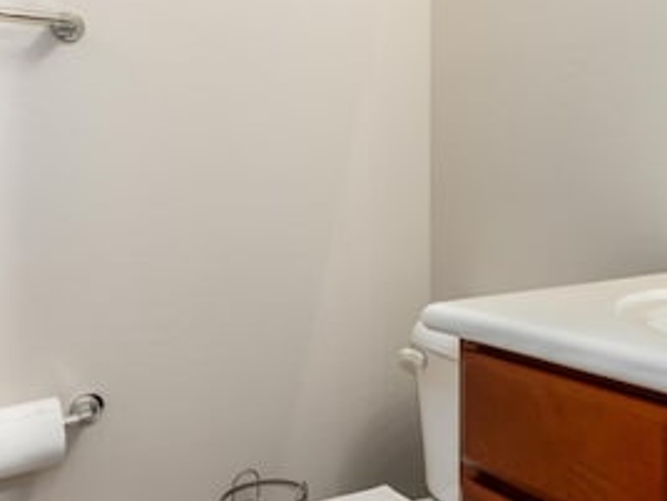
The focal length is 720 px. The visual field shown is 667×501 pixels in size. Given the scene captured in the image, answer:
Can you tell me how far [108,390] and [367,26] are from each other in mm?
918

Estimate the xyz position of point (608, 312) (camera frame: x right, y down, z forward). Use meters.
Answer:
(0.32, 0.07, 0.81)

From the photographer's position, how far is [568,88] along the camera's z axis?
1.37 m

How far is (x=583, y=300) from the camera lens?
0.89 m

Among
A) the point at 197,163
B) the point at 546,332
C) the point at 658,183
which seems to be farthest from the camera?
the point at 197,163

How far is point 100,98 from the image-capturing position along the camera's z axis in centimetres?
144

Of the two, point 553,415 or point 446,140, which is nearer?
point 553,415

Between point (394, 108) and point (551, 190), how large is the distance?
48 centimetres

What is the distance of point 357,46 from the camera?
1.68 metres

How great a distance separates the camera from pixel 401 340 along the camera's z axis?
181 centimetres

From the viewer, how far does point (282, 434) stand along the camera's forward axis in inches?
66.7

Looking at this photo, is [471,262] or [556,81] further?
[471,262]

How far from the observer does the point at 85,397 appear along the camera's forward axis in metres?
1.49

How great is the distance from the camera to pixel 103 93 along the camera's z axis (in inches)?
56.9

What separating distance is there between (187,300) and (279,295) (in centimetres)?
19

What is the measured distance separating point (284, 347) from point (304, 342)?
5 cm

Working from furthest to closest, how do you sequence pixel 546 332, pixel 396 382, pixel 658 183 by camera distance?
pixel 396 382, pixel 658 183, pixel 546 332

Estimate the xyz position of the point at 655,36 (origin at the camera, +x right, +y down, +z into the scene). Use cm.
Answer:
(58, -39, 119)

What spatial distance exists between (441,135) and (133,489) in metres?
0.96

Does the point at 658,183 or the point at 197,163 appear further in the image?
the point at 197,163

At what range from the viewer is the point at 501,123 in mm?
1551

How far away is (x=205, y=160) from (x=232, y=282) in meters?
0.26

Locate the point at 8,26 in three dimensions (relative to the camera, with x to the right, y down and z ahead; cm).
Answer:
(-54, -39, 137)
